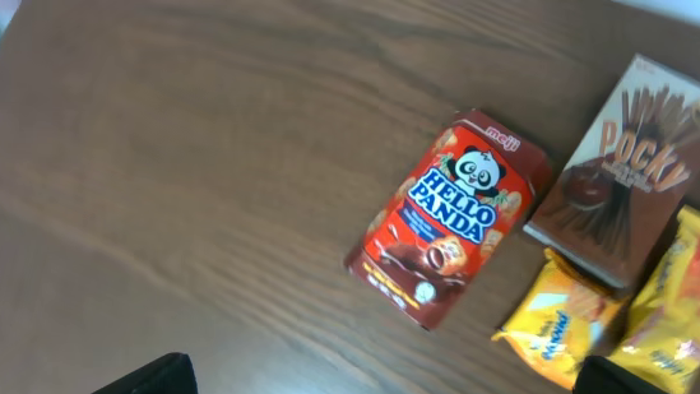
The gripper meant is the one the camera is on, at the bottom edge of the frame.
In the tool frame, what's the up/down move from the current aim to the Pocky box @ x=652, y=138?
Answer: up 0.5 centimeters
Which direction, left or right, aligns the end effector with the Pocky box @ x=652, y=138?
Answer: right
How should I move, left or right, to get my gripper in line with the Hello Panda box @ x=464, y=195?
Answer: right
From the tips of the fingers, how far is it to the yellow packet @ x=680, y=314?
Answer: 25.1 centimeters
Would the gripper still be short of the Pocky box @ x=652, y=138 after advancing 10 centimeters in the direction it points?
Answer: yes
The Hello Panda box @ x=464, y=195: how far in front of the fingers, along the direction the hand points?
Answer: 18.5 centimeters
